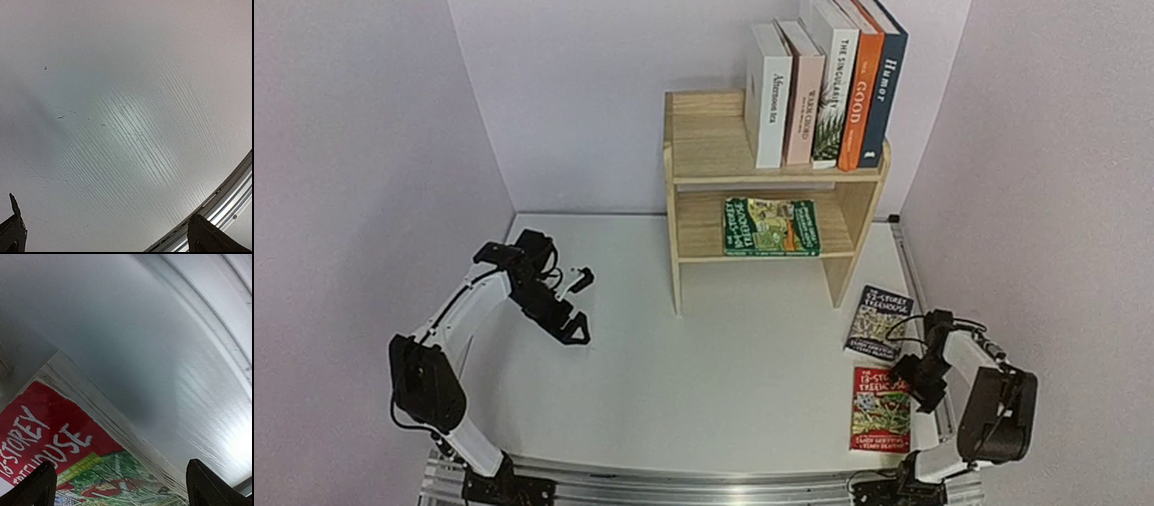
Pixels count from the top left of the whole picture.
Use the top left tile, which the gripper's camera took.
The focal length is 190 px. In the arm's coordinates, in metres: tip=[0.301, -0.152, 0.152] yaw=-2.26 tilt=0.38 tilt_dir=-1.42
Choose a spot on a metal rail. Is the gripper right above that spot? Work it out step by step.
Metal rail: pixel (248, 172)
Where the gripper would land: (77, 153)
Error right in the picture ≈ 0.336 m
Error up in the picture ≈ -0.073 m
Picture right, in the arm's axes = (cos(yaw), sin(yaw)) = (cos(-2.26), sin(-2.26)) = (-0.636, -0.772)
Picture up, in the arm's axes = (-sin(yaw), cos(yaw)) = (0.772, -0.636)
Move = error right * picture right + error up * picture up = 0.336 * (-0.636, -0.772) + (-0.073) * (0.772, -0.636) = (-0.270, -0.213) m
Goal = tip + move = (0.301, -0.152) + (-0.270, -0.213) = (0.031, -0.365) m
Distance to move = sqrt((-0.270)^2 + (-0.213)^2) = 0.344 m
Lined up (within 0.02 m)? 0.344 >= 0.02, so no
